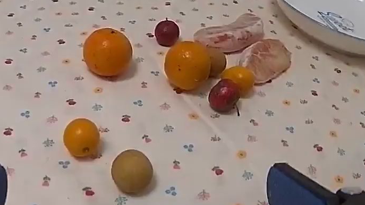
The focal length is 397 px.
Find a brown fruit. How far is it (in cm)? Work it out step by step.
Position in the image: (132, 171)
Edges: (116, 156), (148, 188)
Size in pixels = sqrt((148 - 116)**2 + (188 - 156)**2) = 45 px
Actual size ~ 2.9 cm
Depth = focal length * actual size / size in pixels = 397 * 2.9 / 45 = 25.6 cm
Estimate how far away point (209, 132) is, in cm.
29.5
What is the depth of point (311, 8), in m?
0.473
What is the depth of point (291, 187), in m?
0.119
